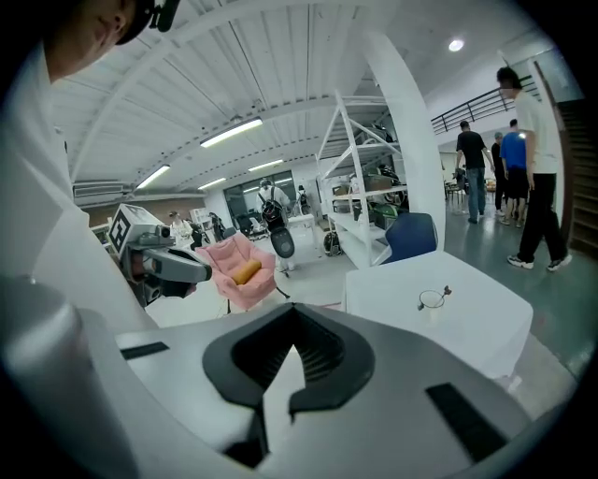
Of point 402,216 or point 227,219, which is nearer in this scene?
point 402,216

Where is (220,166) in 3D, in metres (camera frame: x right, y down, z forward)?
(-2.676, -2.357, 4.216)

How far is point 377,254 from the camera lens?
5.589 ft

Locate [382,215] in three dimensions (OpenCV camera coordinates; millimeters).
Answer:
(875, -206, 1325)

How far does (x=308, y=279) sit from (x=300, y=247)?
1399 mm

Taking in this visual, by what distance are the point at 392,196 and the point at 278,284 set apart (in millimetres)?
2062

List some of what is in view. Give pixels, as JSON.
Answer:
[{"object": "cup", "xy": [431, 300]}]

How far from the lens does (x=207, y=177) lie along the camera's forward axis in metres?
4.53

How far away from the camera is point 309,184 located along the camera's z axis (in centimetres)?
492.0

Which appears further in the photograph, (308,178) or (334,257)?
(308,178)

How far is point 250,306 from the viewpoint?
50.40 inches

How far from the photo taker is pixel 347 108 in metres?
1.05

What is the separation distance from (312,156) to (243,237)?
4.24 m

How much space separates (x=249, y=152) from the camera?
3.93 m

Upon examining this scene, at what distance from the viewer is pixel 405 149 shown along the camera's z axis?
0.92 metres

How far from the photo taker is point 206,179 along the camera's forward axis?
14.861ft

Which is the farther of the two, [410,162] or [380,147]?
[380,147]

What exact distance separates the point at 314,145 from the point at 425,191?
4.37 metres
